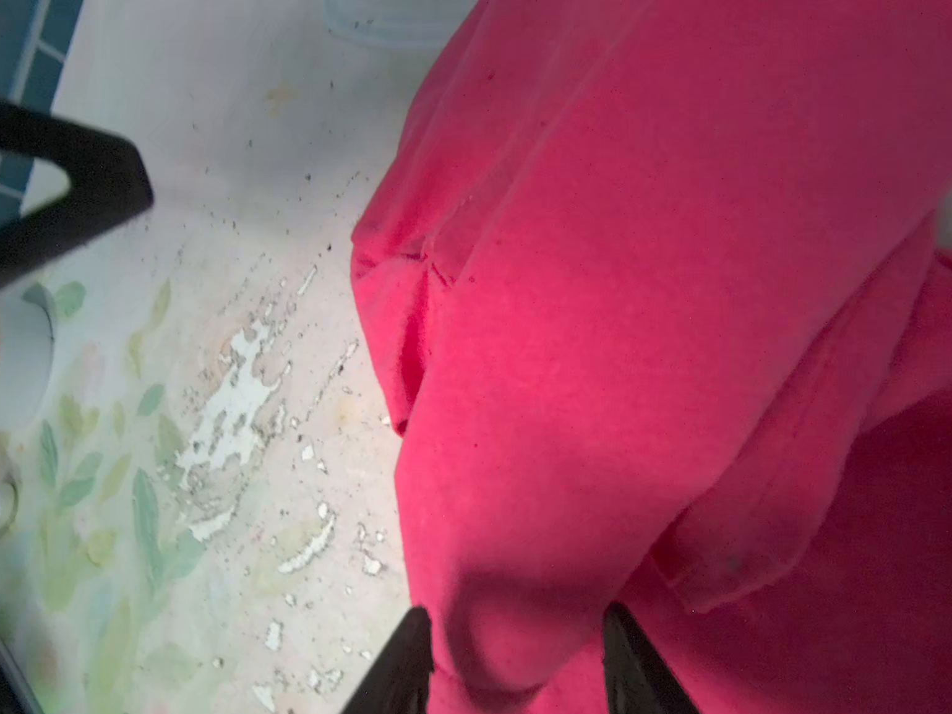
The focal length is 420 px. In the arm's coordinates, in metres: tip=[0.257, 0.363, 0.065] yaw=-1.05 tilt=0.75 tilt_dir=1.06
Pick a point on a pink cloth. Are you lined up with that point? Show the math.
Pink cloth: at (730, 135)
Where the gripper would land if lowered vertically: (506, 623)
Error right in the image ≈ 0.053 m
Error up in the image ≈ 0.096 m
Image right, in the arm's axes = (cos(yaw), sin(yaw)) = (cos(-1.05), sin(-1.05)) = (0.498, -0.867)
Image up, in the arm's axes = (-sin(yaw), cos(yaw)) = (0.867, 0.498)
Move = error right × image right + error up × image up = 0.053 × (0.498, -0.867) + 0.096 × (0.867, 0.498) = (0.110, 0.002) m
New position = tip + move = (0.257, 0.363) + (0.110, 0.002) = (0.367, 0.365) m
Length of the move = √(0.110² + 0.002²) = 0.110 m
Lined up (within 0.02 m)? 0.110 ≥ 0.02, so no
